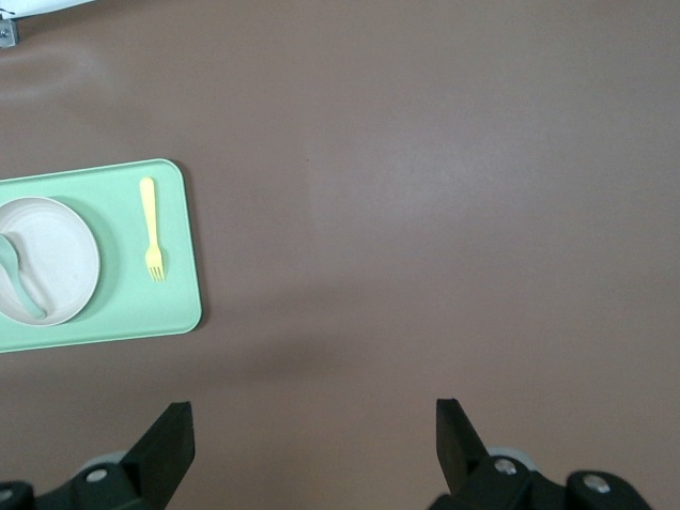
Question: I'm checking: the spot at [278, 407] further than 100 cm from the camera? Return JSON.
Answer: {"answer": false}

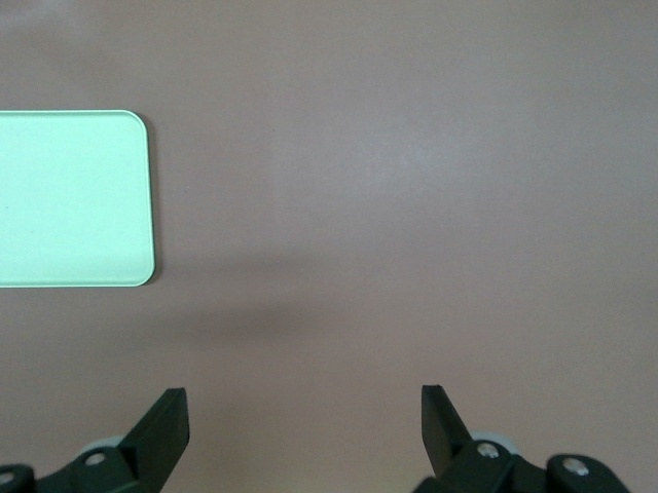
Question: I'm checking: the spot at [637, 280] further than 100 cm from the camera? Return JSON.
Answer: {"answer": false}

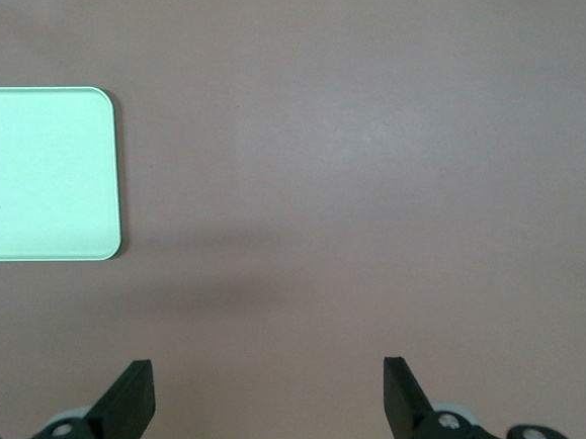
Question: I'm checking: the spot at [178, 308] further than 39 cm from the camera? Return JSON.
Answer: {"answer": true}

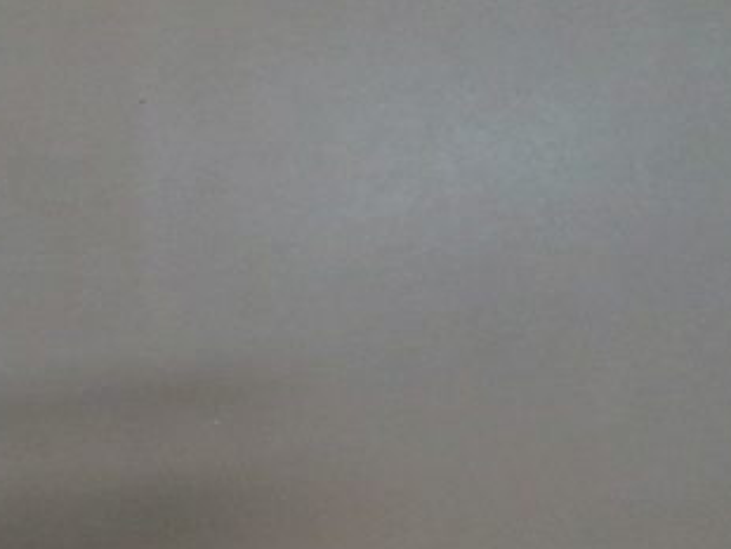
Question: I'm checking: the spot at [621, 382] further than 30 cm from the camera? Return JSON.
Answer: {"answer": true}

